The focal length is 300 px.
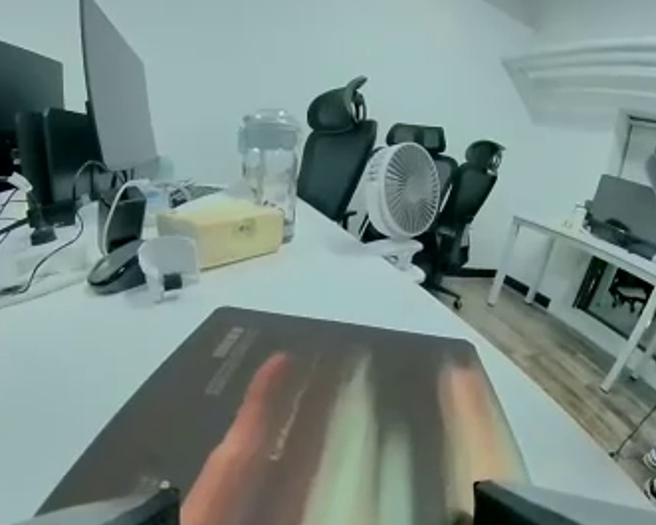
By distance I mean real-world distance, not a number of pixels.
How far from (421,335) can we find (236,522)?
18.1cm

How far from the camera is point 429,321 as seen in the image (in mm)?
246

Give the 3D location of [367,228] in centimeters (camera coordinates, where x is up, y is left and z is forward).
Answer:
(22.1, -25.3, 197.3)

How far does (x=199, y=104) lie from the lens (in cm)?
189.1

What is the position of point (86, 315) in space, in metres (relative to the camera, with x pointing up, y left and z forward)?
(-0.034, 0.204, 0.211)

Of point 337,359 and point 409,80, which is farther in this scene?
point 409,80

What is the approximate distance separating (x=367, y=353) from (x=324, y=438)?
0.079m

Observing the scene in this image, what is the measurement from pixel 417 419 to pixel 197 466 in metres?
0.110

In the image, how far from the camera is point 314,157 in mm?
1176

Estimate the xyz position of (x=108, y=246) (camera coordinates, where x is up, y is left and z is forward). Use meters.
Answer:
(0.033, 0.267, 0.328)

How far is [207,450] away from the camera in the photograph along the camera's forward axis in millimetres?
107

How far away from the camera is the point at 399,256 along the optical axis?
1.485 ft

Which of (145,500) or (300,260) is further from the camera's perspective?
(300,260)

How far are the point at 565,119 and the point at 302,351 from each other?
130.38 inches

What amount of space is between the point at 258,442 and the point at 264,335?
0.093 metres

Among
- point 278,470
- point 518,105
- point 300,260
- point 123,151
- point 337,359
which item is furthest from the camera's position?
point 518,105

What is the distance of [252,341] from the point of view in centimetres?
19.4

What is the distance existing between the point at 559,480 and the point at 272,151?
438 mm

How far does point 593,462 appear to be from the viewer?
0.349ft

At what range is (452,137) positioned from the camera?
8.057ft

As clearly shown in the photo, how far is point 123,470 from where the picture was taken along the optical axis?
0.297 feet

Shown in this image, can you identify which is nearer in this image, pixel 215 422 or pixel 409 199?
pixel 215 422

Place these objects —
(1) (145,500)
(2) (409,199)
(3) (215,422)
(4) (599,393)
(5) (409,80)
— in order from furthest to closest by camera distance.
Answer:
(5) (409,80)
(4) (599,393)
(2) (409,199)
(3) (215,422)
(1) (145,500)
